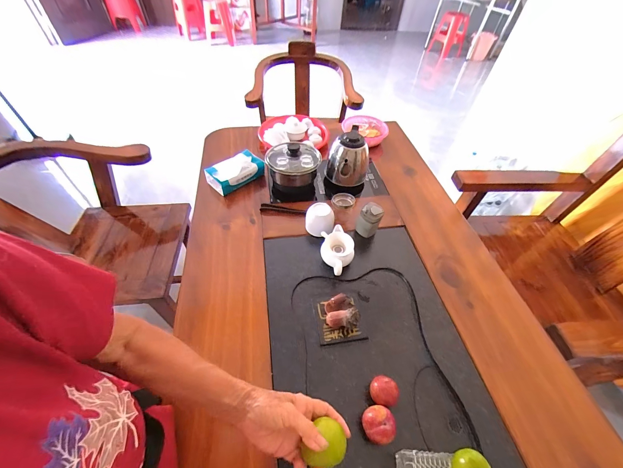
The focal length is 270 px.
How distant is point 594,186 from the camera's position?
108.0 cm

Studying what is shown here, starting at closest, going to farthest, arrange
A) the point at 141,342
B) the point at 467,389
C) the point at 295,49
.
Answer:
the point at 141,342, the point at 467,389, the point at 295,49

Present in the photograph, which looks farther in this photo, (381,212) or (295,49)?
(295,49)

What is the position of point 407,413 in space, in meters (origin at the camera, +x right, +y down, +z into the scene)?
(0.172, 0.320, 0.480)

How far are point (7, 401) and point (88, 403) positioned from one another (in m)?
0.077

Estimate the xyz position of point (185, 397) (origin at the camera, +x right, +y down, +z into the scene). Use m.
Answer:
(-0.161, 0.209, 0.342)

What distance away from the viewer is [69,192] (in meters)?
2.175

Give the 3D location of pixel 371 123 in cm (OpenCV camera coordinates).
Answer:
(23.3, -42.8, 104.0)

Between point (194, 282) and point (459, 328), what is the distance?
23.24 inches

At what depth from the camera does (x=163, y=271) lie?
101.7 cm

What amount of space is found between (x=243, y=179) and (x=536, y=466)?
86.4 cm

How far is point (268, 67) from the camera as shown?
169.3 centimetres

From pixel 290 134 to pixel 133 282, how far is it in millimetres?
777

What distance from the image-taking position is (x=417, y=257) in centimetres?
67.7

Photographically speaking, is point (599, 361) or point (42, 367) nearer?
point (42, 367)

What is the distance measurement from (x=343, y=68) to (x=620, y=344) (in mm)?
1622

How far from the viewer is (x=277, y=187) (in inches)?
32.25

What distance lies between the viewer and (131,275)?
0.992 meters

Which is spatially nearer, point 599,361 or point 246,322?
point 246,322

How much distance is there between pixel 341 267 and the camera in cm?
61.9

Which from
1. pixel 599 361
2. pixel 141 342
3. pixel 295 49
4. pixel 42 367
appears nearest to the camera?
pixel 42 367

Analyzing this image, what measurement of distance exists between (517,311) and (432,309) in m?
0.181

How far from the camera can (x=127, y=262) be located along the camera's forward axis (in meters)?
1.040
